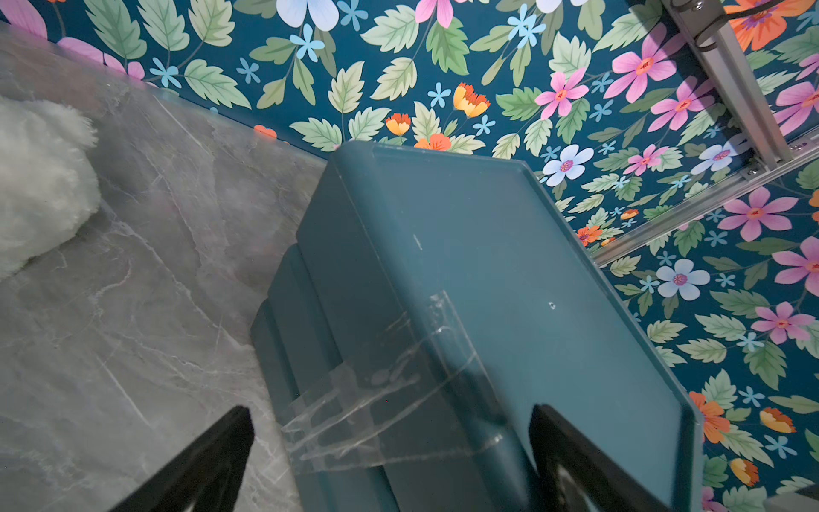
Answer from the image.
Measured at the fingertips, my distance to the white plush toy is 248 mm.
